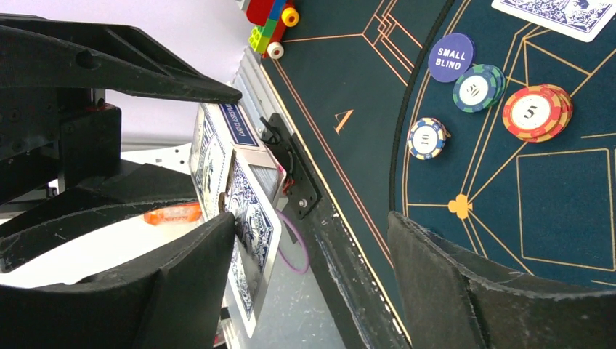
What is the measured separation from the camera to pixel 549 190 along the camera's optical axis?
0.254 meters

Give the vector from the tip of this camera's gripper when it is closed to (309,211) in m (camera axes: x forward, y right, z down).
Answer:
(0.369, -0.005, 0.027)

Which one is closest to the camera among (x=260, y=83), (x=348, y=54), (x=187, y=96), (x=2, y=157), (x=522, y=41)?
(x=2, y=157)

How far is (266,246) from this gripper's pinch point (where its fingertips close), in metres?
0.031

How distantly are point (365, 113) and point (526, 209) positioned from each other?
219 millimetres

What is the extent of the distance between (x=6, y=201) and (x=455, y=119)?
1.109 feet

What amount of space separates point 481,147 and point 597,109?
0.283ft

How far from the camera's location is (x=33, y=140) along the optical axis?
0.145 metres

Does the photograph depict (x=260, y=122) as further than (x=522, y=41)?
Yes

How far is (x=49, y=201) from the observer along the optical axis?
166 mm

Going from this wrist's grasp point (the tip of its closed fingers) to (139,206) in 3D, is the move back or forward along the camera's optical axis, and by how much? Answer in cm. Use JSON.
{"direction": "forward", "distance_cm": 4.1}

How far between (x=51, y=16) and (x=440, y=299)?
66.1cm

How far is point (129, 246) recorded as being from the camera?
0.811 metres

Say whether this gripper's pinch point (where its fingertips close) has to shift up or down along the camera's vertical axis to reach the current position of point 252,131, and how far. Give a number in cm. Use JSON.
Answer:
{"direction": "up", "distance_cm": 5.1}

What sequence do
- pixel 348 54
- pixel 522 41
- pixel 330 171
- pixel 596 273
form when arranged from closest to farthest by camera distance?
pixel 596 273 → pixel 522 41 → pixel 348 54 → pixel 330 171

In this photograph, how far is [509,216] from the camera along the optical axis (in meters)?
0.279

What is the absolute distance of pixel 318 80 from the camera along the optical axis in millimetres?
493

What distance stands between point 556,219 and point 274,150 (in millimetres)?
404

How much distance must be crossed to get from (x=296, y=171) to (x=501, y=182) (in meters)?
0.323

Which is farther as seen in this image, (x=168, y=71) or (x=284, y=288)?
(x=284, y=288)

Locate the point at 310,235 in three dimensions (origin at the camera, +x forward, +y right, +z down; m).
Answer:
(0.517, -0.005, 0.093)

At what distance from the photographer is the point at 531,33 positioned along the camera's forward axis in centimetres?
26.0

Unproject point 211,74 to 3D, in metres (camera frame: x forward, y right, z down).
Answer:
(0.697, -0.228, -0.231)

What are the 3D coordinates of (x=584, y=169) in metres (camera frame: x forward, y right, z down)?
(0.237, 0.205, -0.007)

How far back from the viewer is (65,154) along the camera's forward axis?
0.534 feet

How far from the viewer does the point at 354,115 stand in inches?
17.10

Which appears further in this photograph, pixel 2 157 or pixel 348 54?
pixel 348 54
